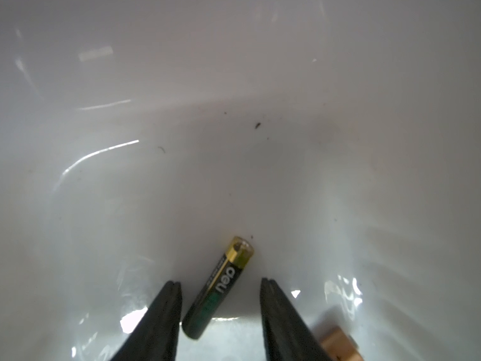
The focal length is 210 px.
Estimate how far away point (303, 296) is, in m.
0.100
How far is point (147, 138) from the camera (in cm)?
8.9
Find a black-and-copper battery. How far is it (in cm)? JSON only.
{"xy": [240, 252], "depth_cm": 9.1}
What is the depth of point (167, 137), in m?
0.089
